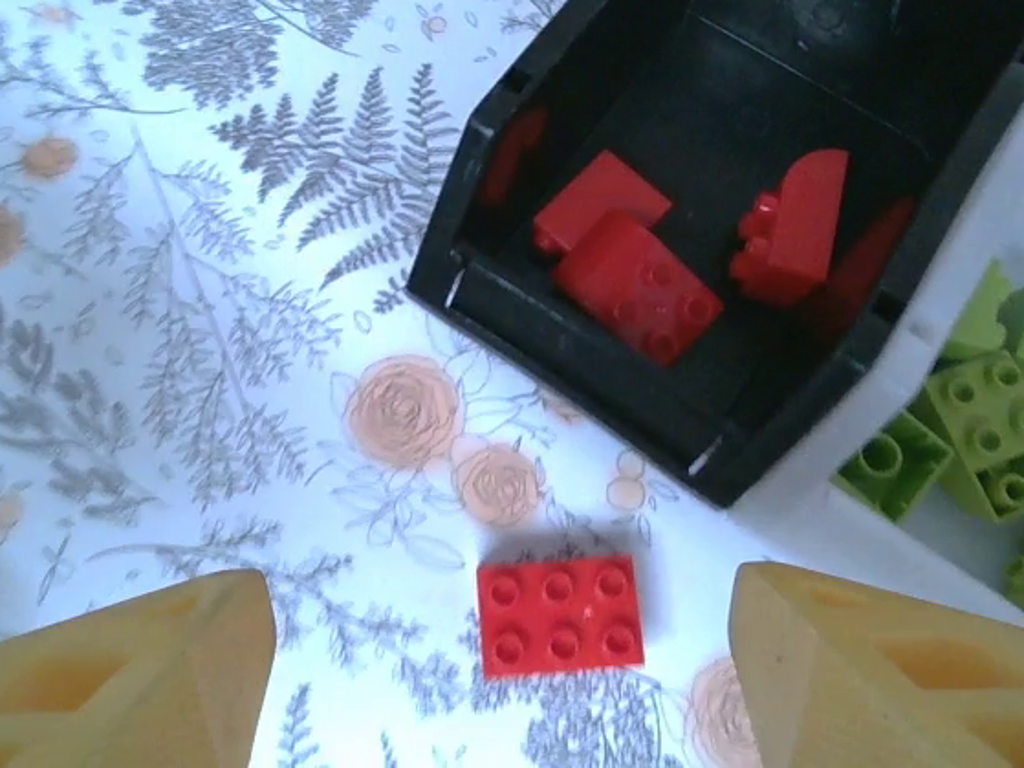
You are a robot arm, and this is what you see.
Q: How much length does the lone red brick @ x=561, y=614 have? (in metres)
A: 0.048 m
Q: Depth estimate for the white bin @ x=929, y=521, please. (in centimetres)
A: 23.3 cm
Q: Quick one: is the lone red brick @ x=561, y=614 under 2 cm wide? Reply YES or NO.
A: NO
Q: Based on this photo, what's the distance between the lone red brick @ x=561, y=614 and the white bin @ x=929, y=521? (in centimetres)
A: 12.7 cm
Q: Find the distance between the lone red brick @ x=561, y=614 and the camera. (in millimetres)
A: 212 mm
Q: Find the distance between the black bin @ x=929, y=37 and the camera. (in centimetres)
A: 23.4 cm
